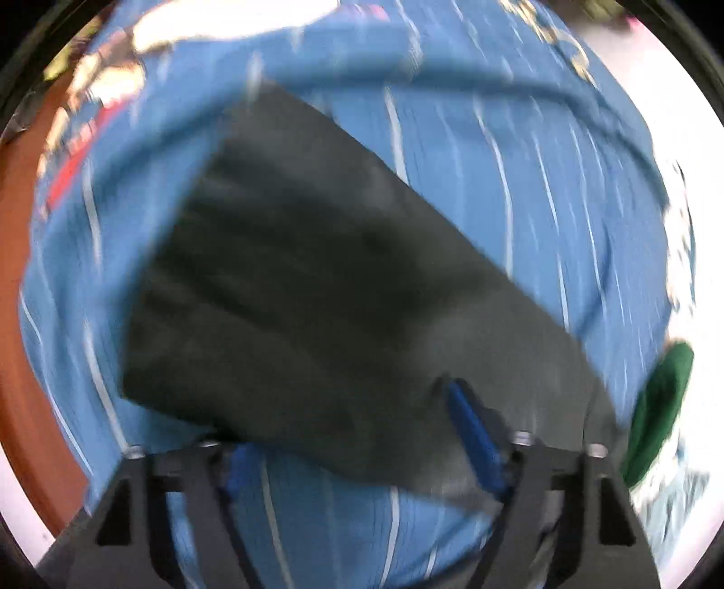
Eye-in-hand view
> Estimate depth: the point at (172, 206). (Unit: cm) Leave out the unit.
7.3
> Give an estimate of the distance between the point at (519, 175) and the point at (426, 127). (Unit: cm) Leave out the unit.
5.6
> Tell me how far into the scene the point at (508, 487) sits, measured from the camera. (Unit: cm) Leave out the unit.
5.1
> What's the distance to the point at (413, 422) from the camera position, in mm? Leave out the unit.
105
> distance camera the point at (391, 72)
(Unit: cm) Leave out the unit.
8.9
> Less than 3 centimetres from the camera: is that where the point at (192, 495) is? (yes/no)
No
